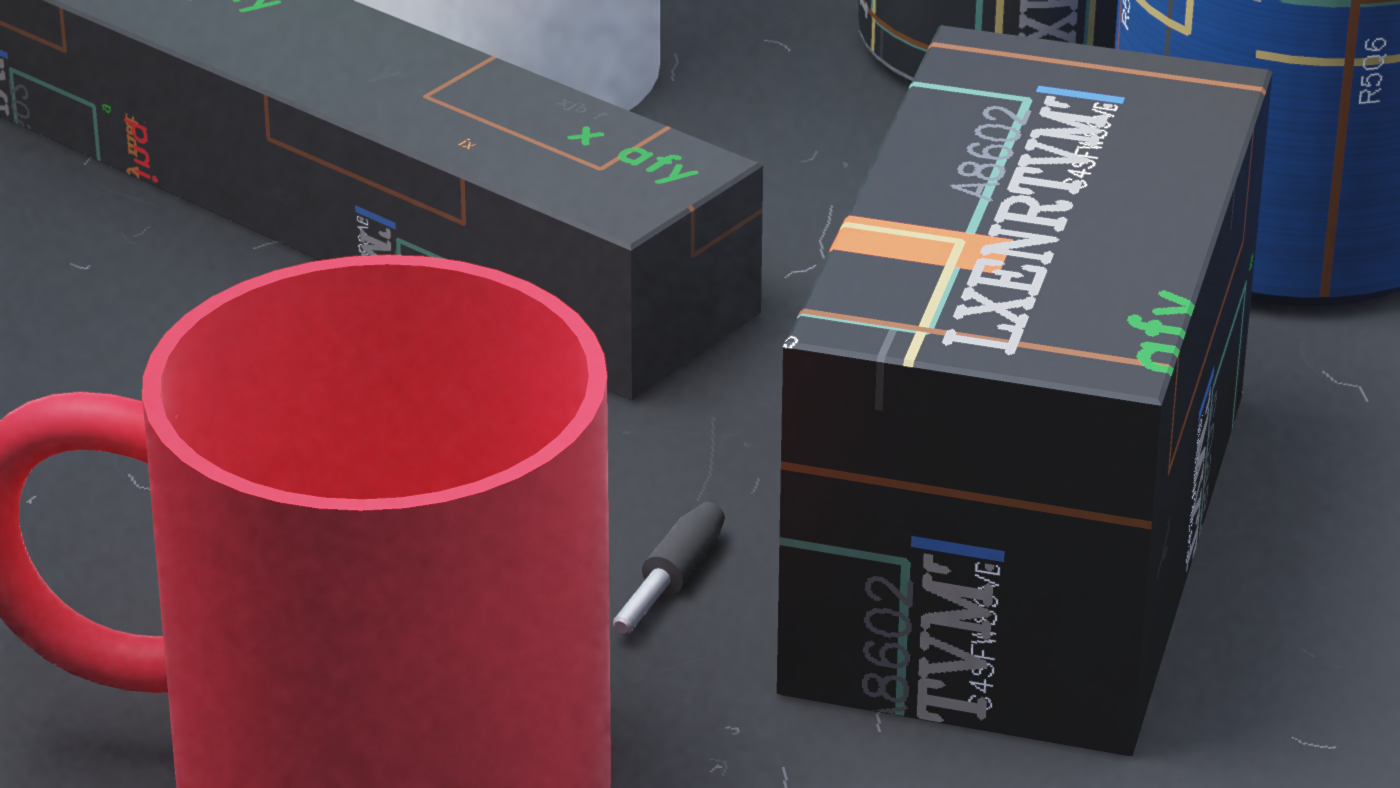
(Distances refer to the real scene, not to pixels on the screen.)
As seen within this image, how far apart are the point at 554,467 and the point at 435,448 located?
73 millimetres

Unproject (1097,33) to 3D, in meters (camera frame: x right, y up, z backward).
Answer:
(0.090, 0.082, -0.907)

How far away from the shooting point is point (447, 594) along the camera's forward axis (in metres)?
0.65

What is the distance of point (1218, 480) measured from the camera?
2.607 feet

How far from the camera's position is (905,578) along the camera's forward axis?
0.71 meters

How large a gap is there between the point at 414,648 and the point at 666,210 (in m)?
0.18

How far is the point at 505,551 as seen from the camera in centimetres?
64.9

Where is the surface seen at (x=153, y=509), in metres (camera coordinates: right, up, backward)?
(-0.092, -0.019, -0.671)

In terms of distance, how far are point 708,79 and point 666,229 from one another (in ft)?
0.43

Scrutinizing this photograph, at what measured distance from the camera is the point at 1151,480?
687 millimetres

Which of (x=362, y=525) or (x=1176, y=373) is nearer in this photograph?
(x=362, y=525)

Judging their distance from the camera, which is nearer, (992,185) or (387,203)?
(992,185)

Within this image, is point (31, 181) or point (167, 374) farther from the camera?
point (31, 181)

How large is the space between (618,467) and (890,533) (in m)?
0.10

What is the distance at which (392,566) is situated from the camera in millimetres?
642

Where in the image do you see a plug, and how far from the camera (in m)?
(673, 562), 0.757 m

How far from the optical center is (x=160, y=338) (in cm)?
83.6

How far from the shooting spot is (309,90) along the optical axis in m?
0.85
